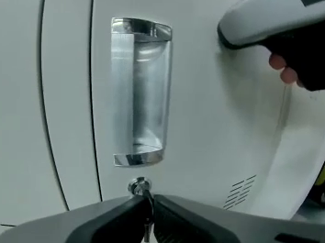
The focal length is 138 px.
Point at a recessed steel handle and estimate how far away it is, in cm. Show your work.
Pixel: (139, 92)
Edge pixels: (112, 92), (169, 92)
Span in pixels = 169 − 112 = 57 px
Real span ≈ 4.4 cm
Distance = focal length × real span ÷ span in pixels = 138 × 4.4 ÷ 57 = 10.7 cm
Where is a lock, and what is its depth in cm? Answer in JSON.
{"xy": [139, 188], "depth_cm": 13.5}
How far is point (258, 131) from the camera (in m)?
0.17
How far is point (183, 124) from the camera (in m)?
0.12
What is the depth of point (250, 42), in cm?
6.1
